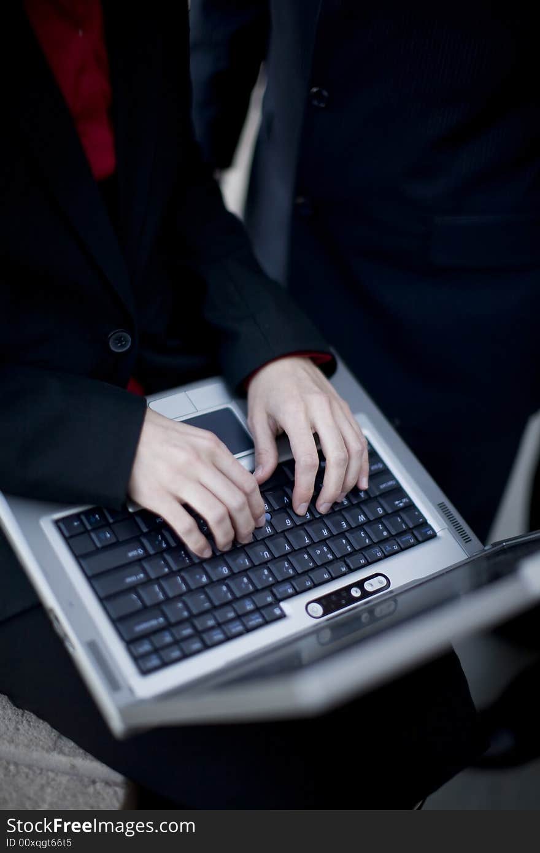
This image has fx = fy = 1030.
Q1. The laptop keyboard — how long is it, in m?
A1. 0.238 m

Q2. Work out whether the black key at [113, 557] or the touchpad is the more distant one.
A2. The touchpad

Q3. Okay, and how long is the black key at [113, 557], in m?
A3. 0.045 m

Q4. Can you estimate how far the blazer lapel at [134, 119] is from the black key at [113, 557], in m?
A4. 0.335 m

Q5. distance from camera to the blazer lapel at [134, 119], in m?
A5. 0.796 m

